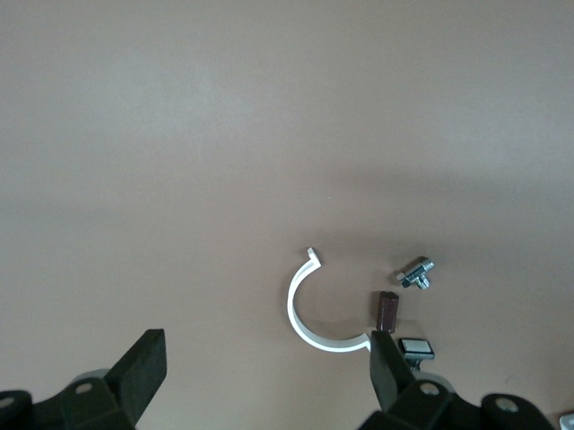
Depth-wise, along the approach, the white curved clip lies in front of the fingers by 38.7 cm.
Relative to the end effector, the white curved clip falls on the right.
